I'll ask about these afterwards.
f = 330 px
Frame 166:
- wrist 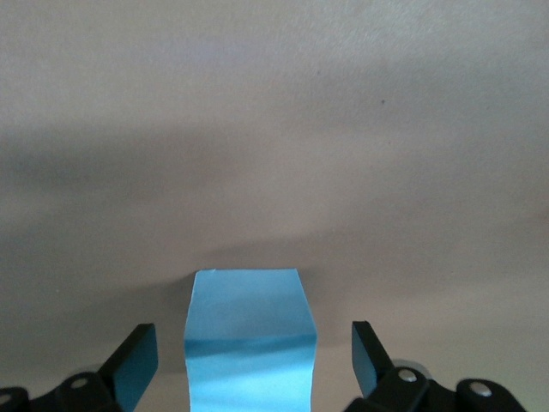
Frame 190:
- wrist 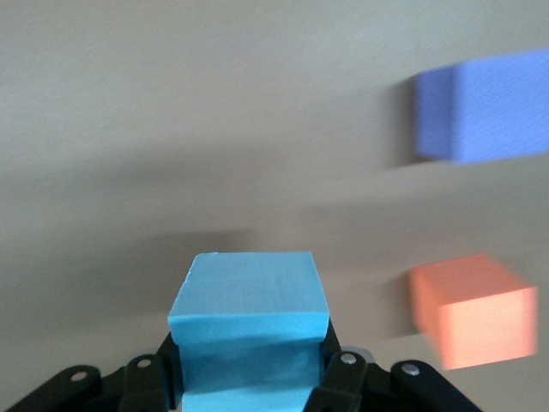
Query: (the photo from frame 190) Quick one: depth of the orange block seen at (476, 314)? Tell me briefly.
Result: I'd estimate 9.5 in.
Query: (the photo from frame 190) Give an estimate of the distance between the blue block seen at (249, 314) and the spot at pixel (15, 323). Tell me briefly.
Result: Around 12.0 in, point to point.
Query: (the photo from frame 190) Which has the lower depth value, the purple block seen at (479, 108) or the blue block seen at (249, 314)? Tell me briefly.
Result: The blue block is closer to the camera.
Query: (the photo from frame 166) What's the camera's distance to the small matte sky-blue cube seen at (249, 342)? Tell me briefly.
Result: I'd say 5.7 in.
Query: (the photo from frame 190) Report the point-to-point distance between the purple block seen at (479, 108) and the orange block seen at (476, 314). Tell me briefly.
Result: approx 5.8 in
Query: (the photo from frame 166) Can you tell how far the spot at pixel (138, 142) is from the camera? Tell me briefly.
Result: Somewhere near 6.7 in.
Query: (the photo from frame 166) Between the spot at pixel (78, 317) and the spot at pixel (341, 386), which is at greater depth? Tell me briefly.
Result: I'd go with the spot at pixel (341, 386).
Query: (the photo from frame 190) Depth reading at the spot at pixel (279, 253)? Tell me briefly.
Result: About 6.8 in.
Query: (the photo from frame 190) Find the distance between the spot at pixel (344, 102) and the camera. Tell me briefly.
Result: Somewhere near 10.0 in.
